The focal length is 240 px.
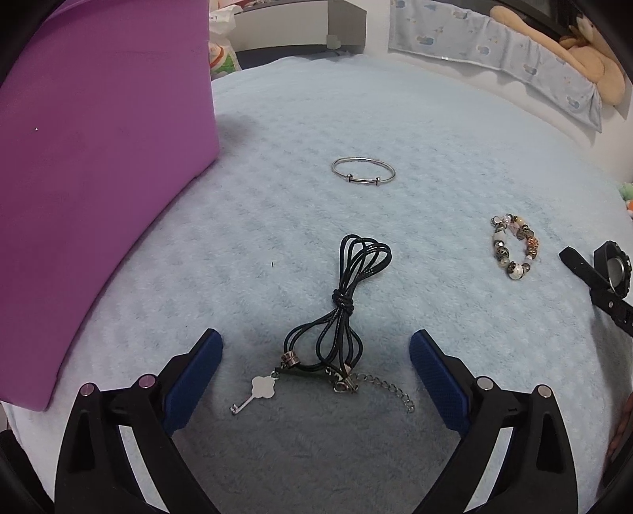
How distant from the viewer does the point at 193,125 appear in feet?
0.51

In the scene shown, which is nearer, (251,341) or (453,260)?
(251,341)

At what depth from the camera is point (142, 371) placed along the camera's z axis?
95mm

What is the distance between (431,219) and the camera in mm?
158

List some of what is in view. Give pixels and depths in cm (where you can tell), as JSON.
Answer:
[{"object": "black cord necklace", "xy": [348, 305]}, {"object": "silver bangle", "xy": [363, 171]}, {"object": "purple box", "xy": [95, 166]}, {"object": "pale blue blanket", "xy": [455, 131], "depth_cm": 26.5}, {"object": "bead bracelet", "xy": [514, 247]}]

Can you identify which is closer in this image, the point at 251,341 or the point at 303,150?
the point at 251,341

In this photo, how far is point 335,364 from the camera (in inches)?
3.97

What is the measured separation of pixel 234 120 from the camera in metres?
0.27

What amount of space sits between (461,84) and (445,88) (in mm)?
262

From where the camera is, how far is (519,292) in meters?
0.12

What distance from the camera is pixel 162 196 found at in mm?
156

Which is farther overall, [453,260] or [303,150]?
[303,150]

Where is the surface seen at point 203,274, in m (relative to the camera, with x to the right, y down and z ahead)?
(-0.066, 0.006, 0.131)

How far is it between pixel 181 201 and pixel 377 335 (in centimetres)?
17.6

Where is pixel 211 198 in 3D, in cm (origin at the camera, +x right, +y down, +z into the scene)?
(-8.2, -5.2, 17.3)

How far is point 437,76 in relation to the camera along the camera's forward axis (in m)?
0.60

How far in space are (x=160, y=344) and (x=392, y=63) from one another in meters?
1.06
